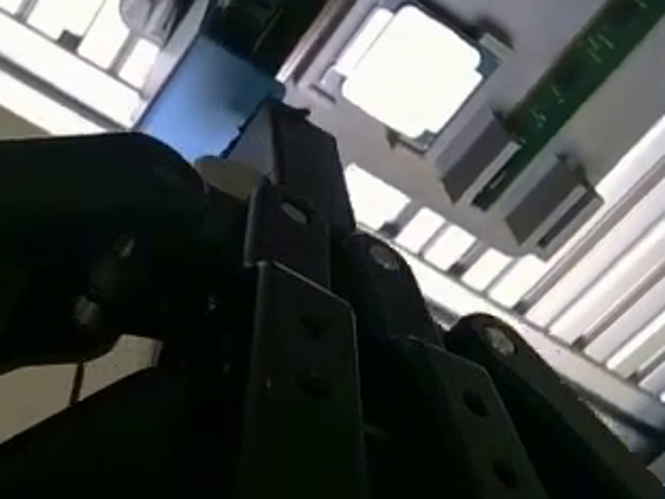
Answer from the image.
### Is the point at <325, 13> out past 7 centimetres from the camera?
Yes.

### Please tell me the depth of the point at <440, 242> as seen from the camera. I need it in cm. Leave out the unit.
38.6

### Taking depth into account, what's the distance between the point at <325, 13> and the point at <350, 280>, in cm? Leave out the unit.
6.6

